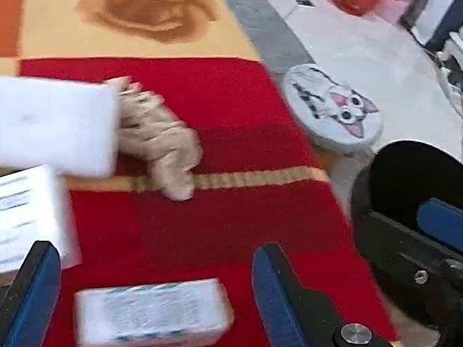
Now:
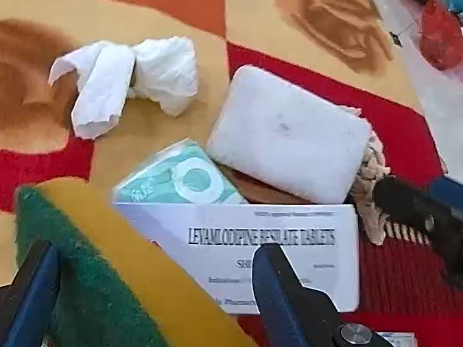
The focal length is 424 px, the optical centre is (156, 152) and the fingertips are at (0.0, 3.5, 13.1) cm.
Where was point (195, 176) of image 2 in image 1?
out of view
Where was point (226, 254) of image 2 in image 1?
out of view
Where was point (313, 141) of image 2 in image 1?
[56, 121]
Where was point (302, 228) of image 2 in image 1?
[4, 195]
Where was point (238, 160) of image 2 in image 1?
out of view
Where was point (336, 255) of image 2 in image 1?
[32, 212]
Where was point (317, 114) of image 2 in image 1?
[56, 96]
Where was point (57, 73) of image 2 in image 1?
out of view
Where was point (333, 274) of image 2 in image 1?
[35, 229]
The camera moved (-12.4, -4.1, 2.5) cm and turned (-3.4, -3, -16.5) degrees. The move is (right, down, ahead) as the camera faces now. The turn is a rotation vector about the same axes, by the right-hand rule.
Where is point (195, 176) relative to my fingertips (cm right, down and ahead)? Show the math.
Same point in image 1: out of view, so can't triangulate
Depth ≈ 20.7 cm
Right of the camera = (x − centre x) × depth ÷ focal length = (195 − 156) × 20.7 ÷ 424 = 1.9 cm
Down from the camera = (y − centre y) × depth ÷ focal length = (176 − 152) × 20.7 ÷ 424 = 1.2 cm
From the fingertips = (right, down, depth) − fingertips = (1.9, 1.2, 20.7) − (0.0, 3.5, 13.1) = (1.9, -2.3, 7.6) cm
Would the fingertips close on that exact spot? no
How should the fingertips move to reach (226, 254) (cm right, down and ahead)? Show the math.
Same point in image 1: out of view, so can't triangulate
Depth ≈ 16.7 cm
Right of the camera ≈ 2.9 cm
Down from the camera ≈ 4.1 cm
From the fingertips = (right, down, depth) − fingertips = (2.9, 4.1, 16.7) − (0.0, 3.5, 13.1) = (2.9, 0.6, 3.6) cm
Would the fingertips close on that exact spot? no
